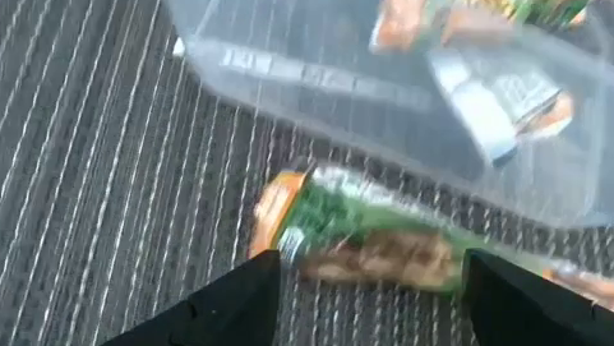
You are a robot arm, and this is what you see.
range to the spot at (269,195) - 12.7cm
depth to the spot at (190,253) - 13.2cm
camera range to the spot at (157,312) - 12.4cm
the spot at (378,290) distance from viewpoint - 13.9cm
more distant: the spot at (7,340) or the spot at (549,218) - The spot at (549,218)
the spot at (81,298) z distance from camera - 12.1cm
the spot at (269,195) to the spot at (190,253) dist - 3.2cm
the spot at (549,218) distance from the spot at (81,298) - 17.0cm
